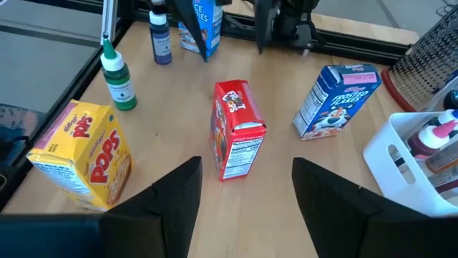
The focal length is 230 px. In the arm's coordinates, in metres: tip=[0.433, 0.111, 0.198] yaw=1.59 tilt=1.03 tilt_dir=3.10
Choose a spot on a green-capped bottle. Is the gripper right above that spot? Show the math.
Green-capped bottle: pixel (115, 69)
Going straight down, the gripper lands at: (219, 252)
Offset right in the picture ≈ -0.154 m
Offset up in the picture ≈ 0.204 m
Picture right, in the arm's axes = (cos(yaw), sin(yaw)) = (cos(1.59), sin(1.59)) = (-0.019, 1.000)
Picture up, in the arm's axes = (-sin(yaw), cos(yaw)) = (-1.000, -0.019)
Move = offset right · picture right + offset up · picture up = -0.154 · (-0.019, 1.000) + 0.204 · (-1.000, -0.019) = (-0.201, -0.158) m
Target = tip + move = (0.433, 0.111) + (-0.201, -0.158) = (0.232, -0.047) m
Distance to move = √((-0.201)² + (-0.158)²) = 0.256 m
Lined up (within 0.02 m)? 0.256 ≥ 0.02, so no
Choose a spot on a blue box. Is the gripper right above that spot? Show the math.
Blue box: pixel (344, 87)
Going straight down, the gripper lands at: (219, 252)
Offset right in the picture ≈ 0.149 m
Offset up in the picture ≈ 0.173 m
Picture right, in the arm's axes = (cos(yaw), sin(yaw)) = (cos(1.59), sin(1.59)) = (-0.019, 1.000)
Picture up, in the arm's axes = (-sin(yaw), cos(yaw)) = (-1.000, -0.019)
Move = offset right · picture right + offset up · picture up = 0.149 · (-0.019, 1.000) + 0.173 · (-1.000, -0.019) = (-0.176, 0.146) m
Target = tip + move = (0.433, 0.111) + (-0.176, 0.146) = (0.257, 0.257) m
Distance to move = √((-0.176)² + 0.146²) = 0.229 m
Lined up (within 0.02 m)? 0.229 ≥ 0.02, so no
